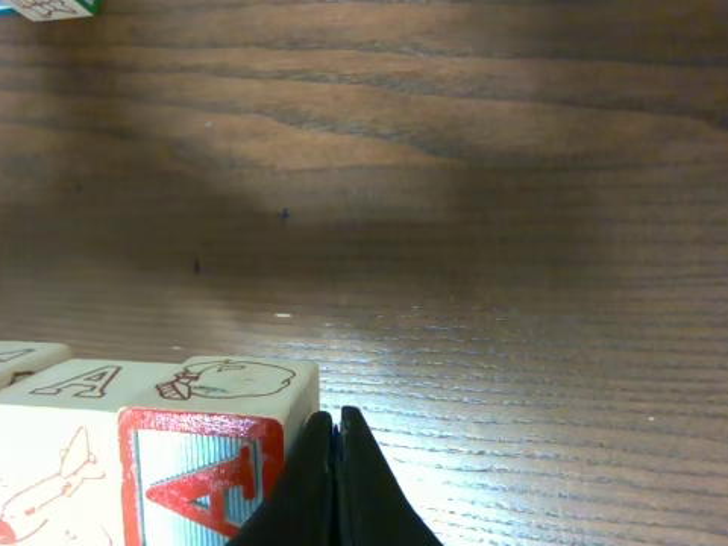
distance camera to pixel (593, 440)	15 cm.
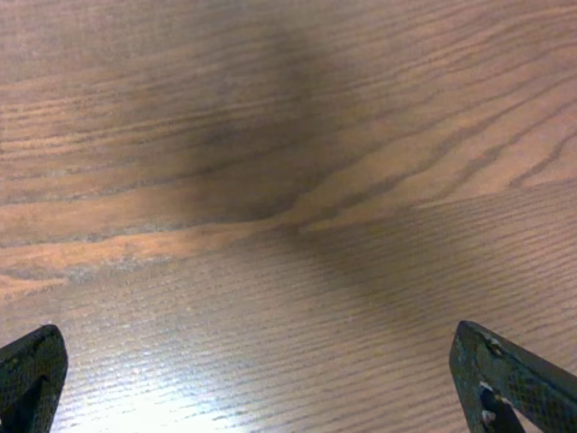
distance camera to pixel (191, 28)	25 cm.
